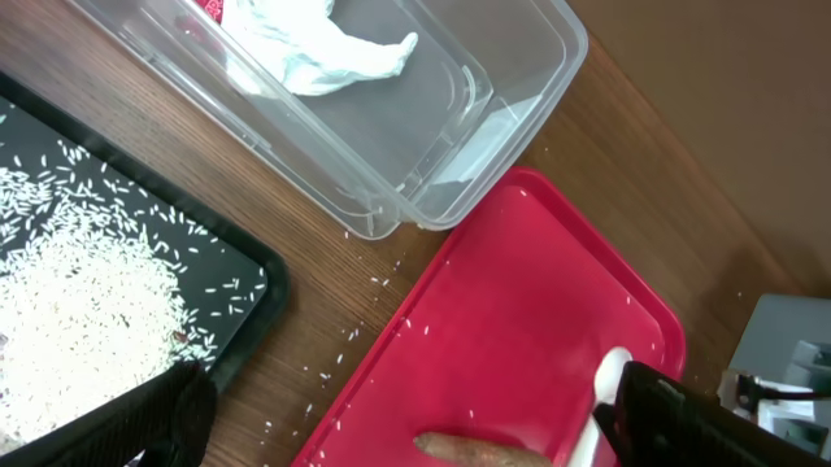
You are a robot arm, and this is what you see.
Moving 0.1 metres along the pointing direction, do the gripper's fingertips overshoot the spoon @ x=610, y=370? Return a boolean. False
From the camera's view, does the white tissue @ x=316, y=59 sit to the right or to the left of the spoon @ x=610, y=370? left
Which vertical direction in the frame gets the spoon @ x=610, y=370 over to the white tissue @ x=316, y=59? up
